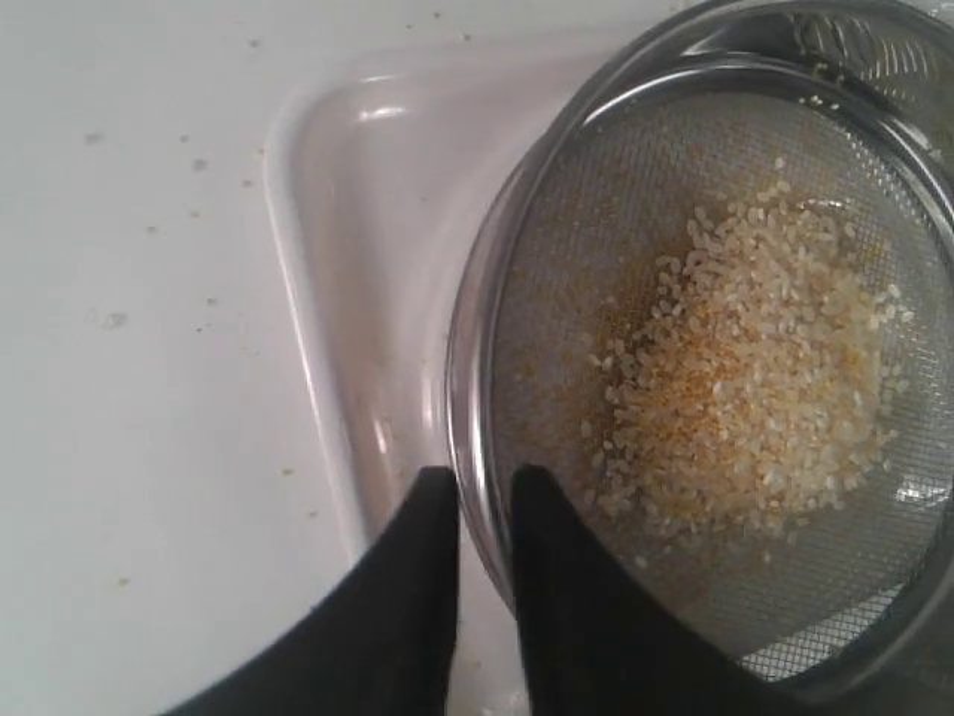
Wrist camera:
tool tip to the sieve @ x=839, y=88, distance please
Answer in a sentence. I estimate 18.6 cm.
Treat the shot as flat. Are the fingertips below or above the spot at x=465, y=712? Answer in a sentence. In the shot, the fingertips are above the spot at x=465, y=712.
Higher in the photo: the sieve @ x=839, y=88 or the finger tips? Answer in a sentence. In the photo, the sieve @ x=839, y=88 appears higher than the finger tips.
